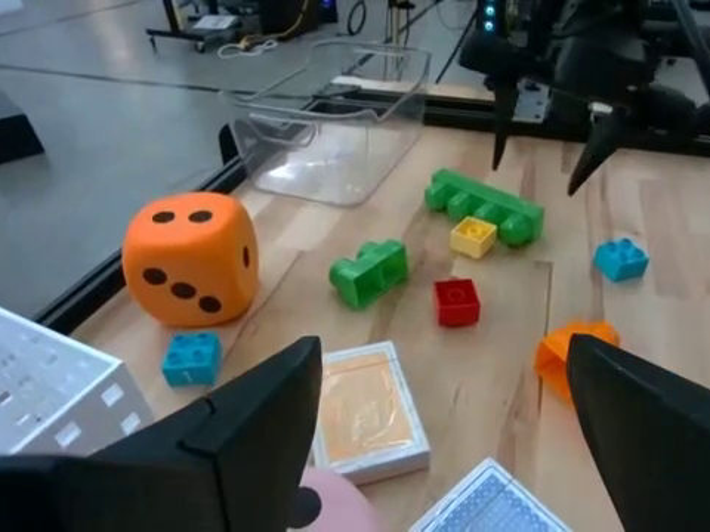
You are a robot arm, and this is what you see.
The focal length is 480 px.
Is the orange die near (188, 250) on the gripper's right or left side?
left
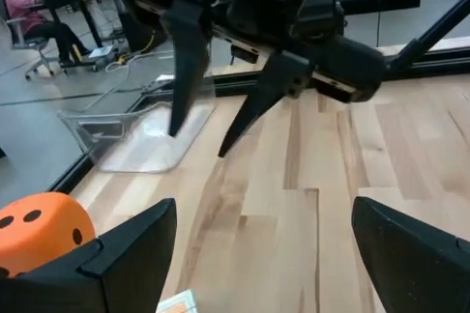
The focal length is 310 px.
Is the orange die on the gripper's right or left side?
left
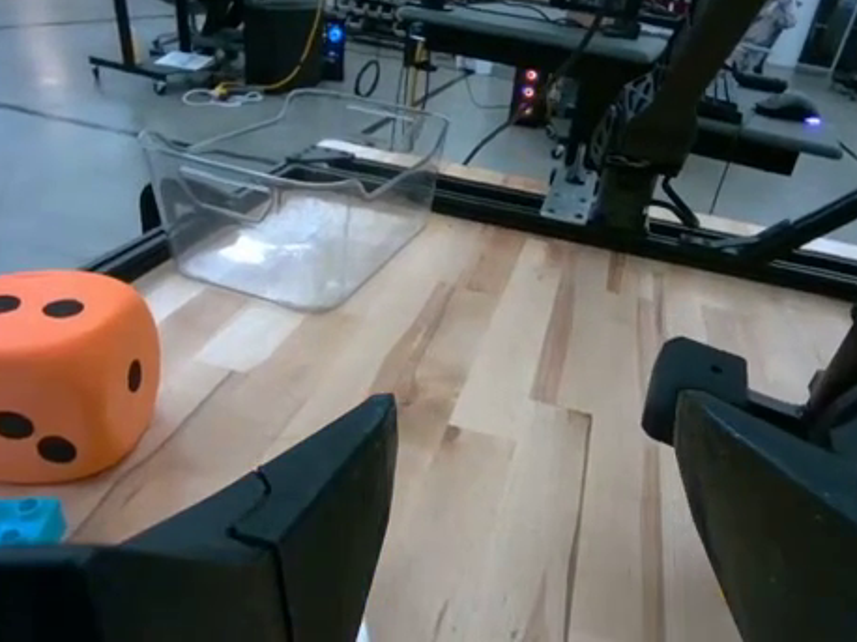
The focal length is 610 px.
Is the orange die on the gripper's right or left side?
left
